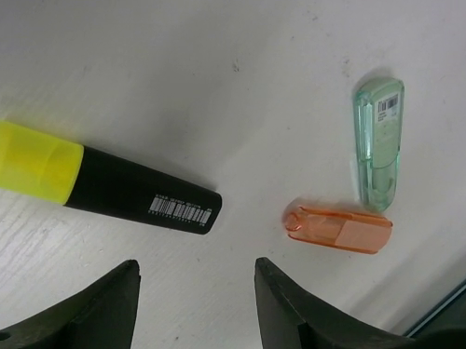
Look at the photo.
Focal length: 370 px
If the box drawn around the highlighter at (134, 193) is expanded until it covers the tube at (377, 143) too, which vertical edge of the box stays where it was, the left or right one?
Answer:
left
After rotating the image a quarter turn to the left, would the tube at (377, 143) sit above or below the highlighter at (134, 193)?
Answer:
above
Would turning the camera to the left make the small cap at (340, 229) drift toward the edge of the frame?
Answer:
yes
